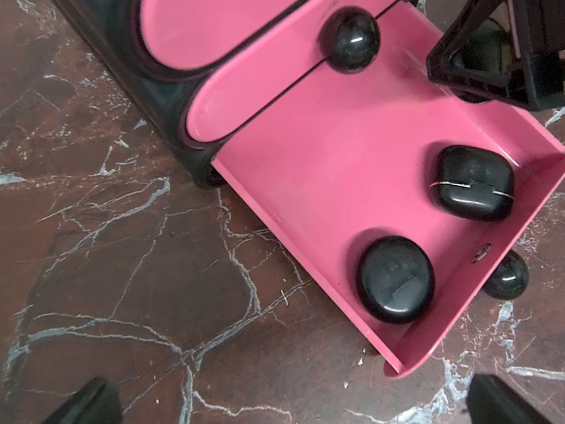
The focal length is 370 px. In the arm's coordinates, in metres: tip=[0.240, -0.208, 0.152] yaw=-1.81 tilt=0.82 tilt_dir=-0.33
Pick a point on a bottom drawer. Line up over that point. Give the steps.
Bottom drawer: pixel (325, 151)
Going straight down, the gripper lands at: (273, 351)
Error right in the picture ≈ 0.033 m
Error up in the picture ≈ 0.118 m
Picture right, in the arm's axes = (cos(yaw), sin(yaw)) = (cos(-1.81), sin(-1.81)) = (-0.237, -0.972)
Picture up, in the arm's axes = (-sin(yaw), cos(yaw)) = (0.972, -0.237)
Move = error right × picture right + error up × picture up = 0.033 × (-0.237, -0.972) + 0.118 × (0.972, -0.237) = (0.107, -0.060) m
Target = tip + move = (0.240, -0.208) + (0.107, -0.060) = (0.347, -0.268) m
Length of the move = √(0.107² + (-0.060)²) = 0.123 m
Lined up before moving (within 0.02 m)? 0.123 ≥ 0.02, so no
